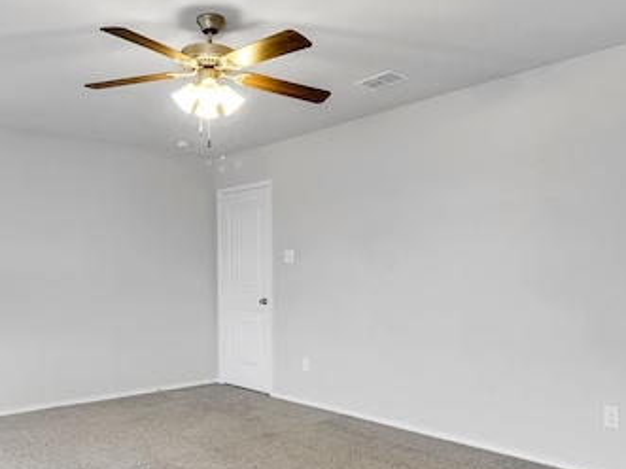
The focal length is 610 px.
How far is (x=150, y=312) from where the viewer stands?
5581 millimetres

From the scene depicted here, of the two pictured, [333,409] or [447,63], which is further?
[333,409]

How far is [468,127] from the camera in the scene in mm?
4170

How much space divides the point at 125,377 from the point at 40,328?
35.8 inches

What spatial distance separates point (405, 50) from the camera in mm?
3437

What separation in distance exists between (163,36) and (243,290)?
314cm

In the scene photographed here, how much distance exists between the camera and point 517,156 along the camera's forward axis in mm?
3920

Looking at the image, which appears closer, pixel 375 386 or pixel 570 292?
pixel 570 292

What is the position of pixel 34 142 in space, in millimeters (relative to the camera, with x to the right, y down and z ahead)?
(-2287, -746, 4939)

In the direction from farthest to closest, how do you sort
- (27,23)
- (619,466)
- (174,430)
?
(174,430), (619,466), (27,23)

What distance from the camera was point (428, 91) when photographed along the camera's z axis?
4225 millimetres

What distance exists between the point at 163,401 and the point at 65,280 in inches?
52.6

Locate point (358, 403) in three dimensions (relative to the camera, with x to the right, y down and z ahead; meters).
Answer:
(0.34, 1.33, 4.73)

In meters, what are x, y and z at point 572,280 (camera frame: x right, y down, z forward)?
(1.46, 0.28, 3.63)

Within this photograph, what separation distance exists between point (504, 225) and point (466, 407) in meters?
1.20

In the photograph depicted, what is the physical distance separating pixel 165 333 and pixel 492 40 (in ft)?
12.5

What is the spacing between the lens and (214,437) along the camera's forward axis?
4.07 m

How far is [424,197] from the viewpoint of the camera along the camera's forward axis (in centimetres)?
440

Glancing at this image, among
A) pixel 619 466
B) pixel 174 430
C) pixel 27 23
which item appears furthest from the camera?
pixel 174 430

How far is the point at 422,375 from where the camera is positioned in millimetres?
4312

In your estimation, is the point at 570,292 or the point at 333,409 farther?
the point at 333,409

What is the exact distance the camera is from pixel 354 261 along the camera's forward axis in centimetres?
482

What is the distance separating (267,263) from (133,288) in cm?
125
